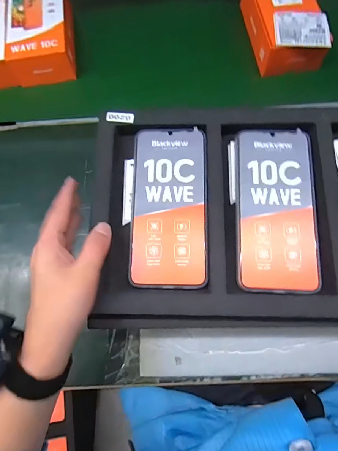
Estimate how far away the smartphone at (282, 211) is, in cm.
29.4
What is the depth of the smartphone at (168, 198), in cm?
30.1
